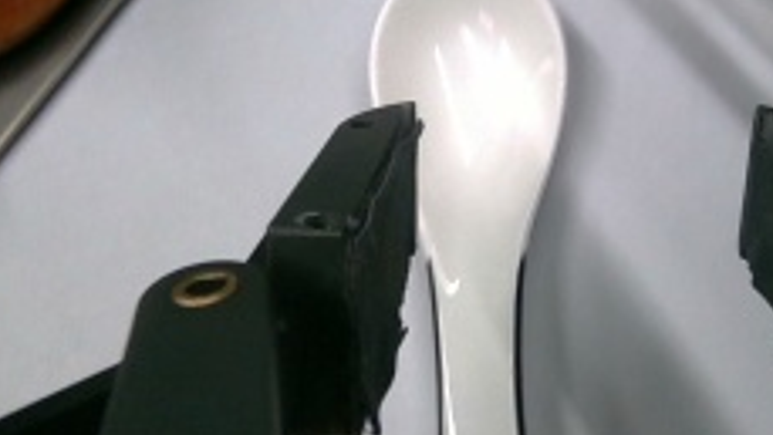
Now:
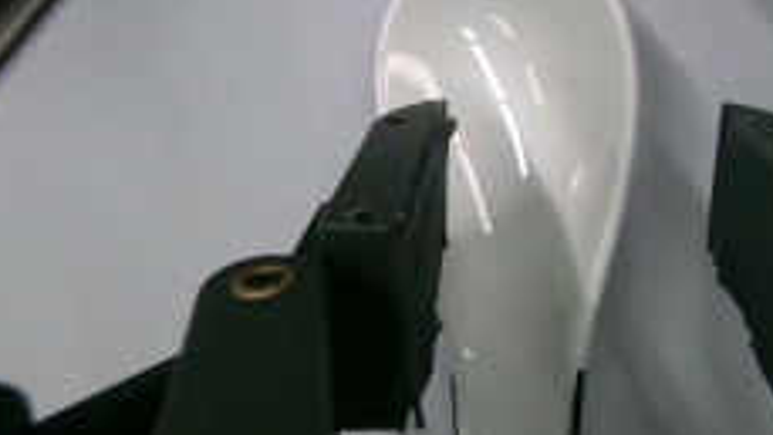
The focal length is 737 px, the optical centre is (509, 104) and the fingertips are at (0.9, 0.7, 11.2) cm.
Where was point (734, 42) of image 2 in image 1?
[632, 49]
